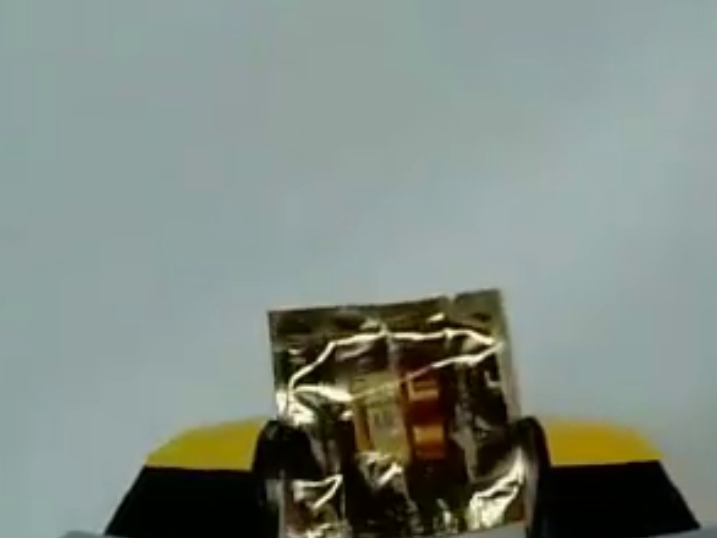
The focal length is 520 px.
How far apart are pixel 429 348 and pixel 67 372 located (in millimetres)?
109

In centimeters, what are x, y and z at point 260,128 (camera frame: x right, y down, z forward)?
(-3.5, -4.9, 17.8)

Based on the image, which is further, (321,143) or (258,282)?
(321,143)

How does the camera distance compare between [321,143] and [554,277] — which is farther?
[321,143]

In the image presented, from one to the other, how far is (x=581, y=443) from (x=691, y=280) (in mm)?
83

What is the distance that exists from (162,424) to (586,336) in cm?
12.0

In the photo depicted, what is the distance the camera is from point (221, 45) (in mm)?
202

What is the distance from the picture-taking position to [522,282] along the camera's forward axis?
0.477ft

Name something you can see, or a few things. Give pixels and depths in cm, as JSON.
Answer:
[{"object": "white table", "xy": [358, 40], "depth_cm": 19.7}, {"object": "gold foil sachet", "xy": [395, 421], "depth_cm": 13.0}]

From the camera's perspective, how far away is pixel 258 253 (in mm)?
155

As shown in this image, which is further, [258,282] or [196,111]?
[196,111]

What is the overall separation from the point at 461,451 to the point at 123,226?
4.98 inches

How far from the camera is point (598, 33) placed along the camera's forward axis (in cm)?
19.4

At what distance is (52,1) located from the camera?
0.238m

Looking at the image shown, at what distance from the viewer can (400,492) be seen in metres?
0.122

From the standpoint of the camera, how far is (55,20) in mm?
227

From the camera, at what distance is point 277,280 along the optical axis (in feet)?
0.495

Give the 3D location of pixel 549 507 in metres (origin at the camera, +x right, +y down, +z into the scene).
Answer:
(0.031, 0.041, 0.076)
